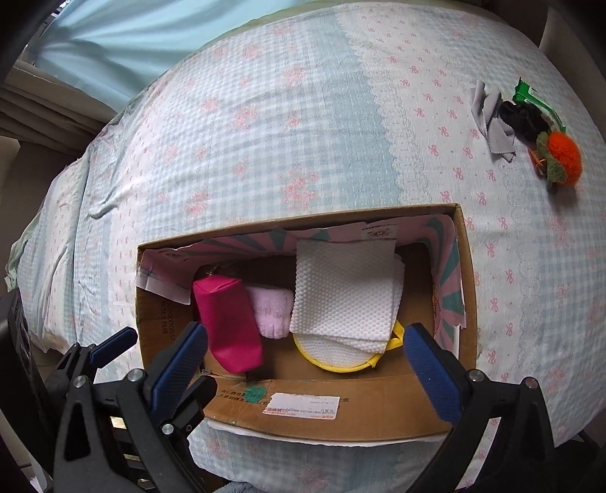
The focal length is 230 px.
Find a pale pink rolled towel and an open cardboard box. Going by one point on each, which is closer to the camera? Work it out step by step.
Pale pink rolled towel: pixel (272, 311), depth ≈ 22.5 cm
Open cardboard box: pixel (303, 412), depth ≈ 17.0 cm
Compare the depths: 17.0 < 22.5
Closer: open cardboard box
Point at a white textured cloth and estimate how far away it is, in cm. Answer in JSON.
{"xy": [345, 288], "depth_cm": 21.5}
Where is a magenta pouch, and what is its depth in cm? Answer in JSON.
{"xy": [228, 322], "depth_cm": 20.7}
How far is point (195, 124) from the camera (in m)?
0.351
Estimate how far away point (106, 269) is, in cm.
41.3
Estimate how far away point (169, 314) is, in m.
0.249
